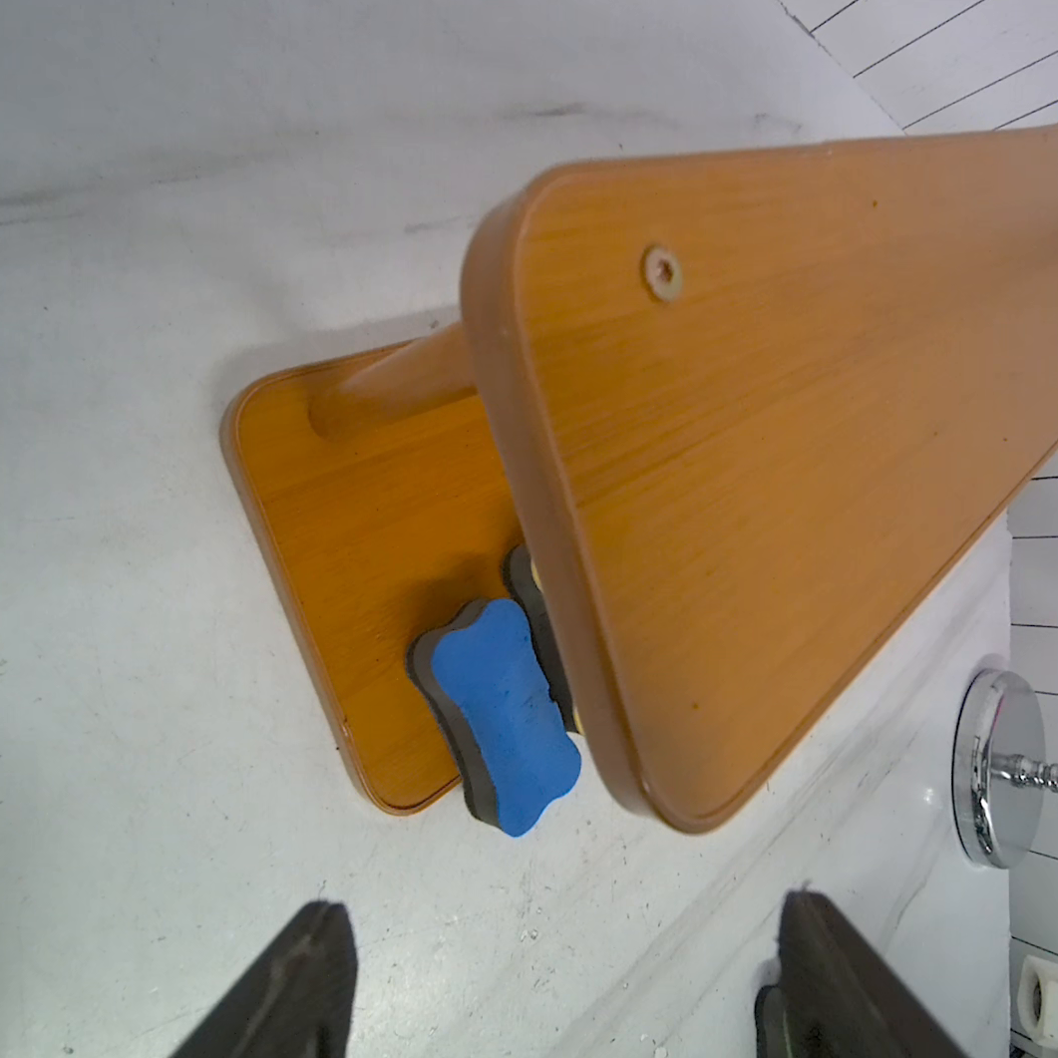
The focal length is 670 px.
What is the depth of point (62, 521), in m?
0.170
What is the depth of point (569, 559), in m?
0.092
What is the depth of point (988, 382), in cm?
18.6
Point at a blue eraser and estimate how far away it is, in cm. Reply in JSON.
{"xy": [478, 678], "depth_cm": 21.1}
